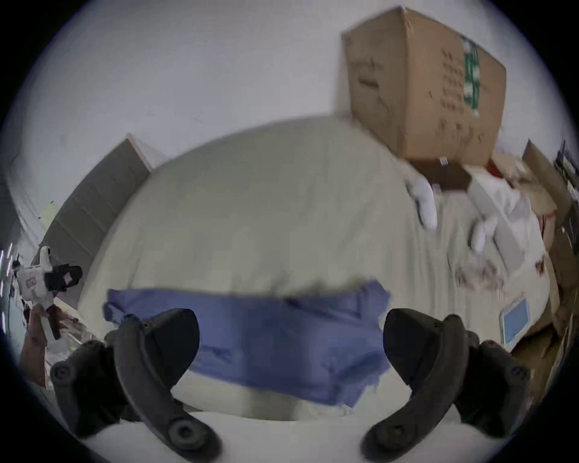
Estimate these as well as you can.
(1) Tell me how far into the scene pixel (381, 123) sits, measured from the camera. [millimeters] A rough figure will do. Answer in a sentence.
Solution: Measured from the camera, pixel (381, 123) is 506 mm away.
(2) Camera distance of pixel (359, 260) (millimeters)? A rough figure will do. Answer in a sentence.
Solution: Looking through the camera, pixel (359, 260) is about 283 mm away.
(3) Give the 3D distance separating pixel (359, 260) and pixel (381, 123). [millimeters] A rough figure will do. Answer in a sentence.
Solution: Pixel (381, 123) lies at a distance from pixel (359, 260) of about 560 mm.
